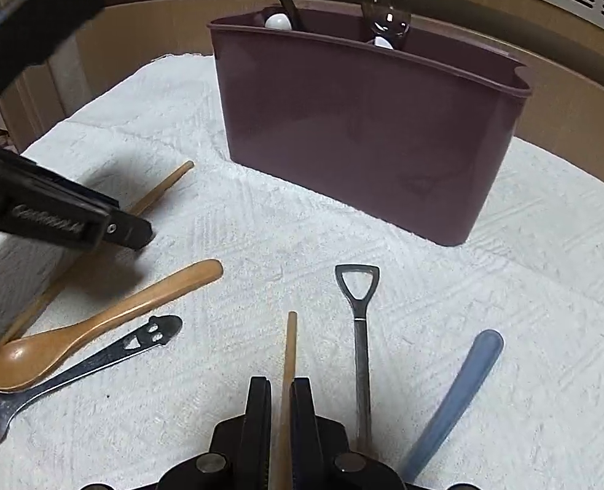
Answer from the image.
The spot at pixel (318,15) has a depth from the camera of 23 cm.
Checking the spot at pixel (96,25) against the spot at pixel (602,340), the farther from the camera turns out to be the spot at pixel (96,25).
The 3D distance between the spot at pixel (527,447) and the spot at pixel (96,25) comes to 70 cm.
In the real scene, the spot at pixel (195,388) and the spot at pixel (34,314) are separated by 11 cm, point to point.
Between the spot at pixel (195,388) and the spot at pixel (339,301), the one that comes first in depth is the spot at pixel (195,388).
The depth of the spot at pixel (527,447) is 13 cm.
